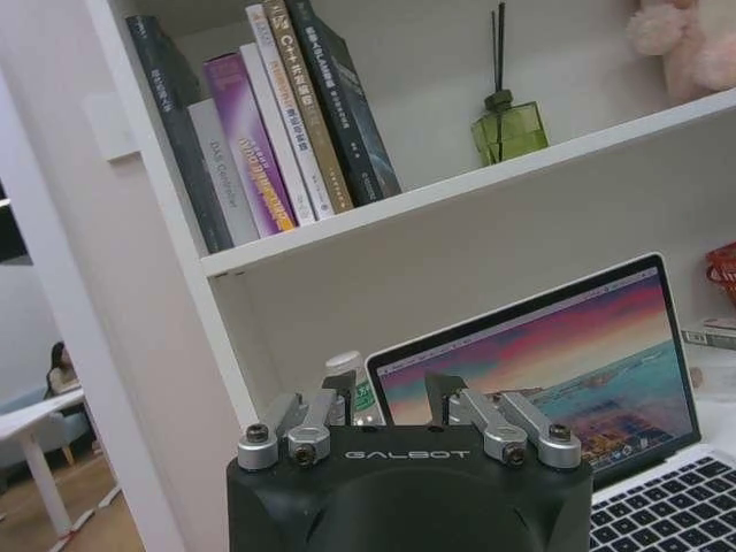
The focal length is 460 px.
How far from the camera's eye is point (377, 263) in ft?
2.258

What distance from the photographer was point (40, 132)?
618 mm

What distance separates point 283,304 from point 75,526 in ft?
9.774

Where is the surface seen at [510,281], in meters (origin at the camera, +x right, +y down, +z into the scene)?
(0.223, -0.002, 0.719)

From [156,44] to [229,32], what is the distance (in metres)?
0.211

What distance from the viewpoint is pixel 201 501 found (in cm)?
66.4

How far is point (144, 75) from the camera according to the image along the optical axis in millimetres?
455

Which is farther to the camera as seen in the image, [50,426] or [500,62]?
[50,426]

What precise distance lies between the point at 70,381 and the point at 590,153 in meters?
4.379

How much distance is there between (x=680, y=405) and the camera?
17.55 inches

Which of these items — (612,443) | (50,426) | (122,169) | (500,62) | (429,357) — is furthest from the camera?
(50,426)

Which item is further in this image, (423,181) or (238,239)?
(423,181)

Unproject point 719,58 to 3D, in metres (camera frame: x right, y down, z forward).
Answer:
(0.454, -0.292, 0.584)

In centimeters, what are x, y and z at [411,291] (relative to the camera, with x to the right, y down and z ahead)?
(6.4, 1.4, 69.7)

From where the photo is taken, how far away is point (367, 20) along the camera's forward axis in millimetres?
667

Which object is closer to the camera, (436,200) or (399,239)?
(436,200)

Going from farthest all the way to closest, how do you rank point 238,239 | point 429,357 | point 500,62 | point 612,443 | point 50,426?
point 50,426 > point 500,62 > point 238,239 > point 612,443 > point 429,357

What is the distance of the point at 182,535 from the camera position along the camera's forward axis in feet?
2.157

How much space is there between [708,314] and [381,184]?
0.642 m

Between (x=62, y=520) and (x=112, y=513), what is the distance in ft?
0.875

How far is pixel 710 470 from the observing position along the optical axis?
0.416m

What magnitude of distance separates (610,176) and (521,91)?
7.95 inches

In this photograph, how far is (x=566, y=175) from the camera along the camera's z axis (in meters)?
0.722
